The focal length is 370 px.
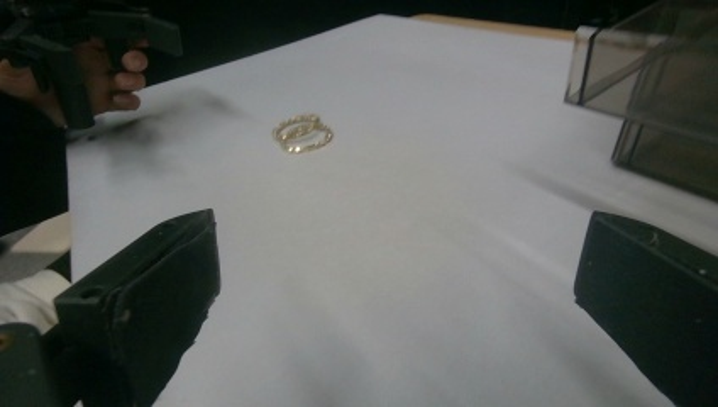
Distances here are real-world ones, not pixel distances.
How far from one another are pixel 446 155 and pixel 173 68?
1.537 ft

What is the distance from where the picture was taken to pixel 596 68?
14.5cm

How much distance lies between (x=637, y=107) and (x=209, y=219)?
16.4 cm

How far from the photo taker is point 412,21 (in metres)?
0.580

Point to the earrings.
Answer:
(302, 133)

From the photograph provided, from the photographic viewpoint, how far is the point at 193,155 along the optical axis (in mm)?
322

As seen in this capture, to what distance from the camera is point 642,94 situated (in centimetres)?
14.3

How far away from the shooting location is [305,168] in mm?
277

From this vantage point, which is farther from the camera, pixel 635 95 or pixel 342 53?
pixel 342 53

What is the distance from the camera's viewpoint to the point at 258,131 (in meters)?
0.341

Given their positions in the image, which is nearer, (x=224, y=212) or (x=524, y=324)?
(x=524, y=324)

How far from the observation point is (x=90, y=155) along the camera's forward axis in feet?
1.159

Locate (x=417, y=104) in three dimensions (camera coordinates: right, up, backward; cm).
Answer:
(5.4, 9.1, -33.8)

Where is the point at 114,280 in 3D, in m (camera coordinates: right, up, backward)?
(-0.039, -0.012, -0.058)

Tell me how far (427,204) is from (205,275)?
16.5 centimetres

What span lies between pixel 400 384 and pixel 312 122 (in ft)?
0.820

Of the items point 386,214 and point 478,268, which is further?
point 386,214

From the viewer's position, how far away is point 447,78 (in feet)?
1.232
